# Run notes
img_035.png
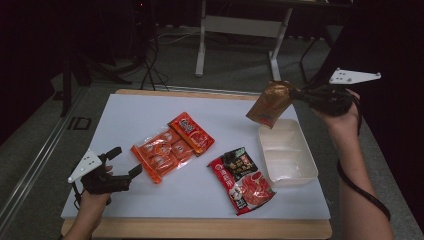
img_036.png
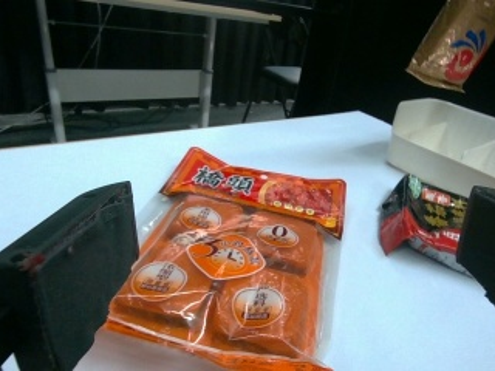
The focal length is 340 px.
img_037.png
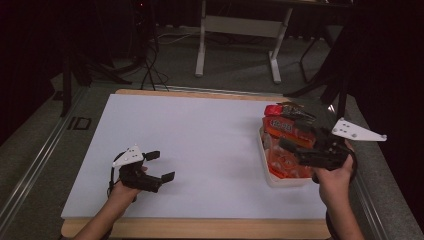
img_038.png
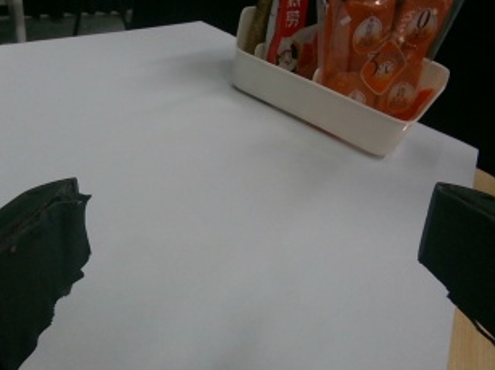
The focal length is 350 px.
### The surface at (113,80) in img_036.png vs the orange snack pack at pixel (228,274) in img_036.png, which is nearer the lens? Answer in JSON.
{"answer": "orange snack pack at pixel (228,274) in img_036.png"}

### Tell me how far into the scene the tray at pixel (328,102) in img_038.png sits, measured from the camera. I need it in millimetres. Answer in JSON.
{"answer_mm": 390}

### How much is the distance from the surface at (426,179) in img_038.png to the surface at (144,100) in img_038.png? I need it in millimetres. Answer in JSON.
{"answer_mm": 319}

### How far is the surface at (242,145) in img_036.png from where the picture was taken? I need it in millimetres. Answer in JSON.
{"answer_mm": 489}

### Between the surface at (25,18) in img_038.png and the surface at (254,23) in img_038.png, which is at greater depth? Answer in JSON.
{"answer": "surface at (25,18) in img_038.png"}

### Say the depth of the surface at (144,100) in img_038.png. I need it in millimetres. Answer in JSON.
{"answer_mm": 361}

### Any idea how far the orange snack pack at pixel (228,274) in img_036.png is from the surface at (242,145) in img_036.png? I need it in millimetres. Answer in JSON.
{"answer_mm": 282}

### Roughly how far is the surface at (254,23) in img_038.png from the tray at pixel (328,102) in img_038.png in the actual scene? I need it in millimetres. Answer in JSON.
{"answer_mm": 133}

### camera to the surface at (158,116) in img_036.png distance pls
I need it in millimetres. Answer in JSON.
{"answer_mm": 2225}

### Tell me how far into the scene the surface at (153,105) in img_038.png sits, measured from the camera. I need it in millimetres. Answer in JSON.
{"answer_mm": 359}

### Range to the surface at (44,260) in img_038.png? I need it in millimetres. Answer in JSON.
{"answer_mm": 67}

